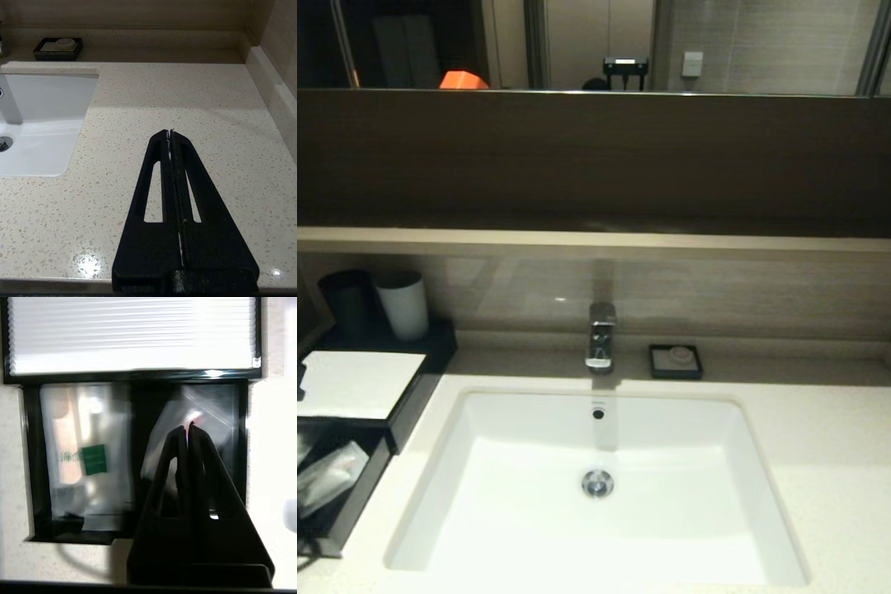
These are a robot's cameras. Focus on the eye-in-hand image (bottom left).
To fit around the green-label packet at (86, 457), the fingers should spread 2.3 cm.
Taking depth into account, the plain packet at (214, 408) and the green-label packet at (86, 457) are 13.3 cm apart.
